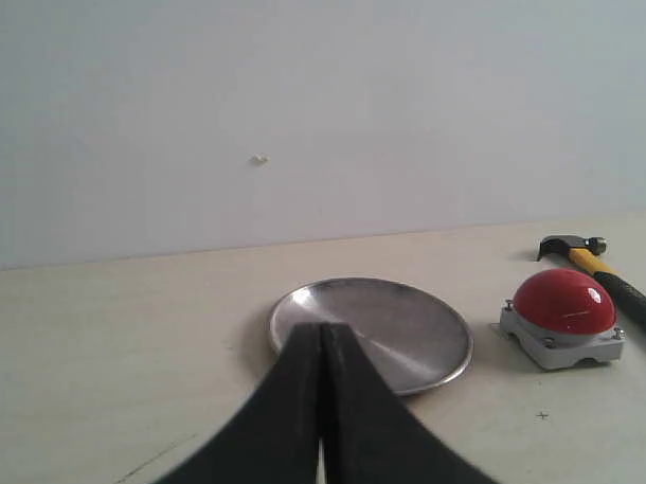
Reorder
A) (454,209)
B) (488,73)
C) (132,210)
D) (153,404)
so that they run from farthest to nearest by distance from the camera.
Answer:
(454,209), (488,73), (132,210), (153,404)

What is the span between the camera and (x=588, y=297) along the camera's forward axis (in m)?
0.487

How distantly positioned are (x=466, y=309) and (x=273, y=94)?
0.347 meters

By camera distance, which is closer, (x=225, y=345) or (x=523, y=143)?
(x=225, y=345)

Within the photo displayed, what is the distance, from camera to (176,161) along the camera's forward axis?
64.9 cm

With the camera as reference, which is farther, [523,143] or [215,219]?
[523,143]

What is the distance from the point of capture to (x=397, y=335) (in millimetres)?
528

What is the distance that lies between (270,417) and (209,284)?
0.558 m

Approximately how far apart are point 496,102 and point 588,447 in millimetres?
489

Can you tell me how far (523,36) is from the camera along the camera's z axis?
710mm

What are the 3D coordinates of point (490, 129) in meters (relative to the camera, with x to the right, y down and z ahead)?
(0.243, -0.163, 0.756)

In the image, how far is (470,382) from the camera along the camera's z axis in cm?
47.0

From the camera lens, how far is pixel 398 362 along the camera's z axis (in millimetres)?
486

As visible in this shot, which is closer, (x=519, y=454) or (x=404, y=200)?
(x=519, y=454)

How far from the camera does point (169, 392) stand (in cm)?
44.6

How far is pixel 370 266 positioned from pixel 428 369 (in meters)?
0.223

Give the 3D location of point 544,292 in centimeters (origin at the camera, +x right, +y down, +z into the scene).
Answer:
(20.9, 4.8, 49.8)

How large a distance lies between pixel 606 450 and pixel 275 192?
46.5 cm

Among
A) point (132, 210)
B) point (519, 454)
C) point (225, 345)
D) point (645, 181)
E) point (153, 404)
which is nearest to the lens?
point (519, 454)

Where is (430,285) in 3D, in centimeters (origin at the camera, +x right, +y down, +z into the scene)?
(13.0, 5.2, 63.5)

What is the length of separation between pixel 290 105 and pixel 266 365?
0.339 meters

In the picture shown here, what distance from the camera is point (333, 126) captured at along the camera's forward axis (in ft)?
2.254

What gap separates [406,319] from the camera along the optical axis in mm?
552
